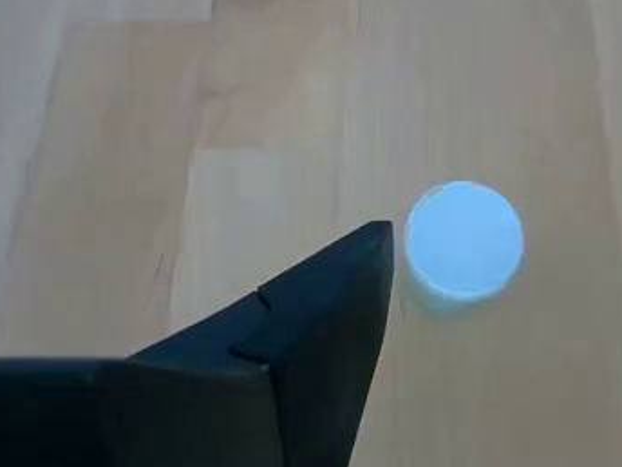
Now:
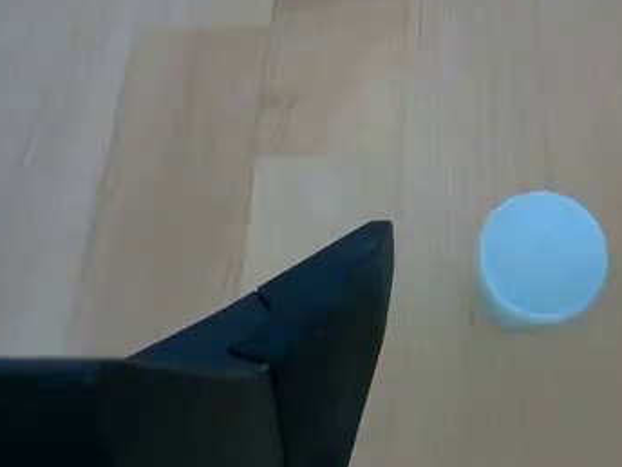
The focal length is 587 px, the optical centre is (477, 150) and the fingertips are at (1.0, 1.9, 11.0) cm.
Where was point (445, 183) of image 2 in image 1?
[378, 174]
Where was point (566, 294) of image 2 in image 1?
[484, 275]
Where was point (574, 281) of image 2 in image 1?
[491, 265]
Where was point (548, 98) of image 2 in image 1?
[476, 96]
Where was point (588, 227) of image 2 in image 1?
[506, 214]
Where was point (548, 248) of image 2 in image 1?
[469, 232]
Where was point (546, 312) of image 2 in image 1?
[466, 292]
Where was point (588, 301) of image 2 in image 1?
[504, 284]
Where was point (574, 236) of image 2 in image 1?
[493, 223]
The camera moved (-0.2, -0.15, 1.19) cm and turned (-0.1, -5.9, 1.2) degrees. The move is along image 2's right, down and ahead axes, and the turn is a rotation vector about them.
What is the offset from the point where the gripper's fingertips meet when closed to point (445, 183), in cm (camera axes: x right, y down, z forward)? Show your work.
In image 1: (378, 174)
Lens distortion: small
With the camera's turn undone = (378, 174) rotated by (0.1, 5.9, -1.2) degrees = (440, 174)
Parallax in y = 174 − 183 = -9 px, too small to triangulate
Depth by eye ≈ 18.7 cm
Right of the camera = (x − centre x) × depth ÷ focal length = (445 − 477) × 18.7 ÷ 587 = -1.0 cm
Down from the camera = (y − centre y) × depth ÷ focal length = (183 − 150) × 18.7 ÷ 587 = 1.1 cm
From the fingertips = (right, down, depth) − fingertips = (-1.0, 1.1, 18.7) − (1.0, 1.9, 11.0) = (-2.0, -0.8, 7.7) cm
Between the fingers? no
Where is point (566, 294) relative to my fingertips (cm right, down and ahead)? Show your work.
In image 1: (484, 275)
Lens distortion: small
With the camera's turn undone = (484, 275) rotated by (0.1, 5.9, -1.2) degrees = (547, 274)
Parallax in y = 274 − 294 = -20 px
Pixels from centre = 274 − 150 = 124 px
Depth = (focal length × move down − pixels from centre × move ahead) ÷ parallax = (587 × (-0.15) − 124 × 1.19) ÷ (-20) = (-88.05 − 147.56) ÷ (-20) = -235.61 ÷ (-20) = 11.8 cm
Right of the camera = (x − centre x) × depth ÷ focal length = (566 − 477) × 11.8 ÷ 587 = 1.8 cm
Down from the camera = (y − centre y) × depth ÷ focal length = (294 − 150) × 11.8 ÷ 587 = 2.9 cm
From the fingertips = (right, down, depth) − fingertips = (1.8, 2.9, 11.8) − (1.0, 1.9, 11.0) = (0.8, 1.0, 0.8) cm
Between the fingers? maybe
